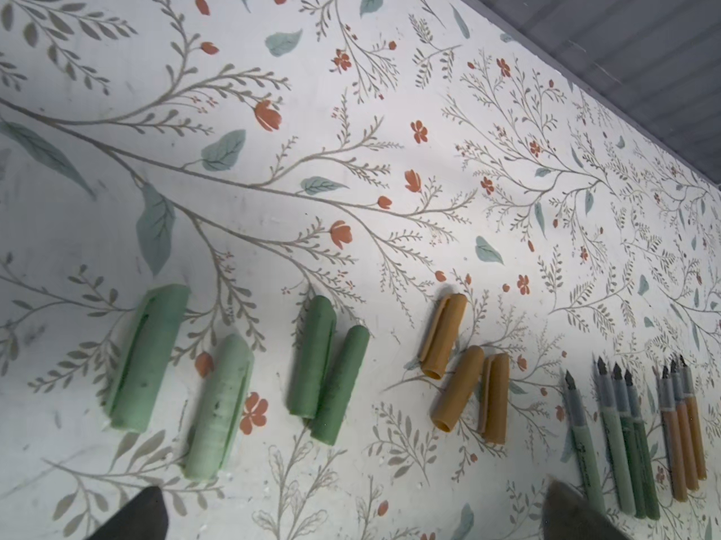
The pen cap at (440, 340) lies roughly fifteen centimetres from the fingertips.
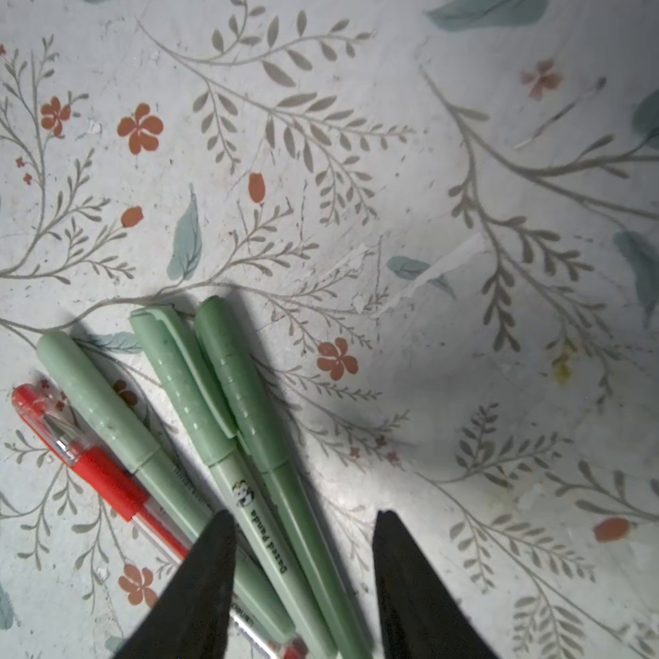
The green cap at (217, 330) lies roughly six centimetres from the fingertips.
